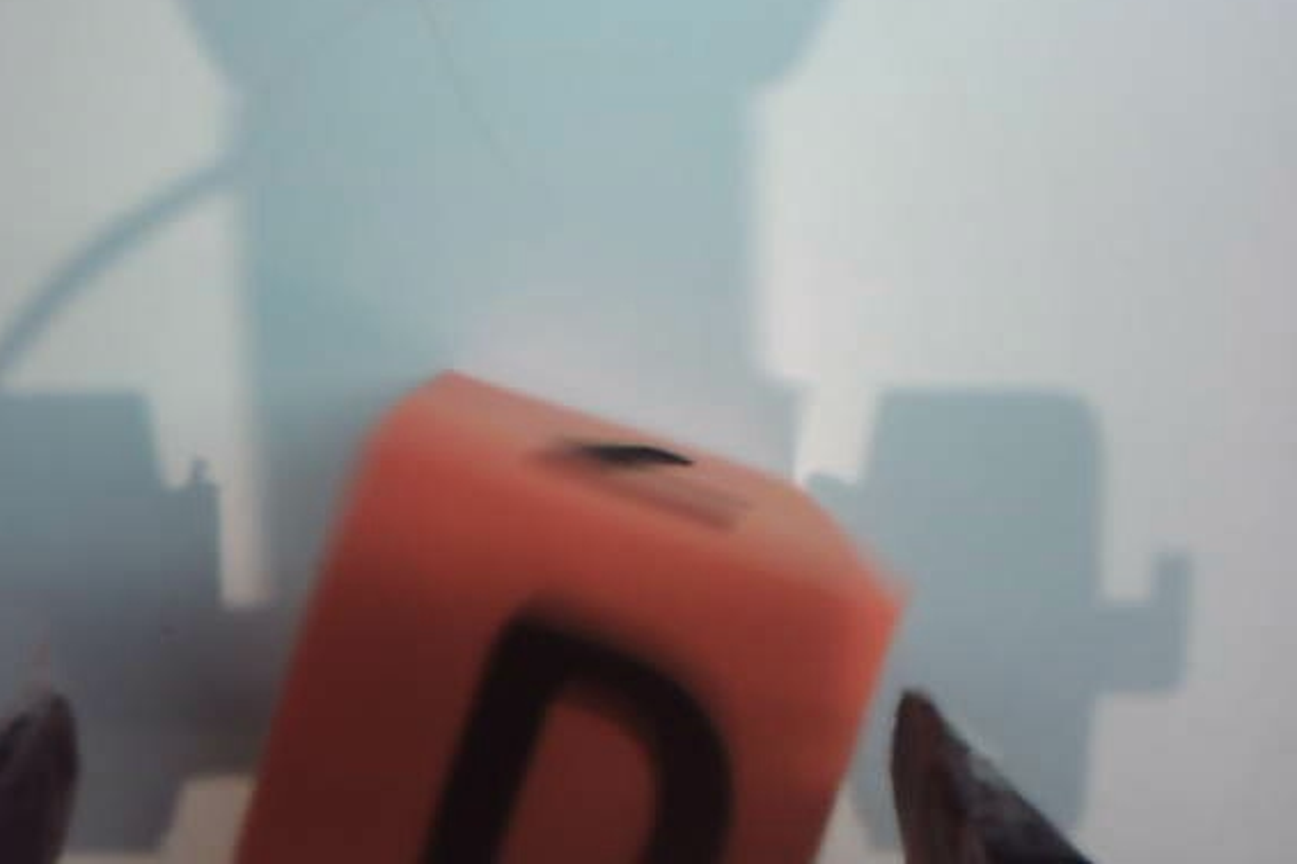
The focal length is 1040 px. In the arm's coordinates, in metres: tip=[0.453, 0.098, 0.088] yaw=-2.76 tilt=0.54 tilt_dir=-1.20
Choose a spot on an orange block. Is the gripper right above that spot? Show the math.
Orange block: at (592, 645)
Spot straight below the gripper: (479, 716)
Offset right in the image ≈ 0.010 m
Offset up in the image ≈ 0.008 m
Image right, in the arm's axes = (cos(yaw), sin(yaw)) = (cos(-2.76), sin(-2.76)) = (-0.928, -0.372)
Image up, in the arm's axes = (-sin(yaw), cos(yaw)) = (0.372, -0.928)
Move = offset right * image right + offset up * image up = 0.010 * (-0.928, -0.372) + 0.008 * (0.372, -0.928) = (-0.006, -0.011) m
New position = tip + move = (0.453, 0.098) + (-0.006, -0.011) = (0.447, 0.087) m
Length of the move = sqrt((-0.006)^2 + (-0.011)^2) = 0.013 m
Lined up (within 0.02 m)? 0.013 < 0.02, so yes
